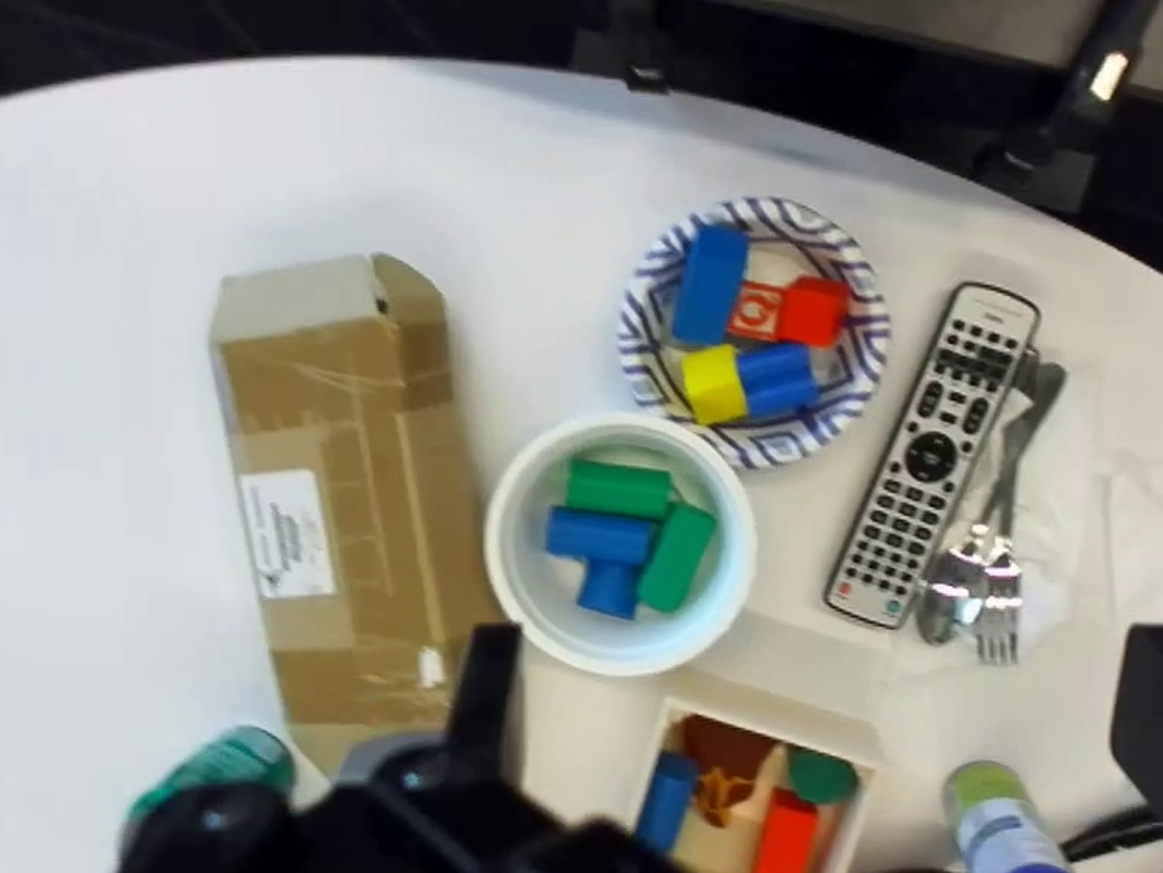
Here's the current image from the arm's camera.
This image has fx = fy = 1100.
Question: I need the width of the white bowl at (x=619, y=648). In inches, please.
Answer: Around 6.2 in

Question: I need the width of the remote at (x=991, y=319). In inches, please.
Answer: Around 2.0 in

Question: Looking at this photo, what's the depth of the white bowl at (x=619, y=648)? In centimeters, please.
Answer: Around 65.0 cm

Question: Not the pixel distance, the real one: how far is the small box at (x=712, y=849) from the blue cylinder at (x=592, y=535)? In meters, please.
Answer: Around 0.229 m

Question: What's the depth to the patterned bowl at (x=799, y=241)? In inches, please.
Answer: Around 24.8 in

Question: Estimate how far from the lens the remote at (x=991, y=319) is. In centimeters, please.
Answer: Around 62.7 cm

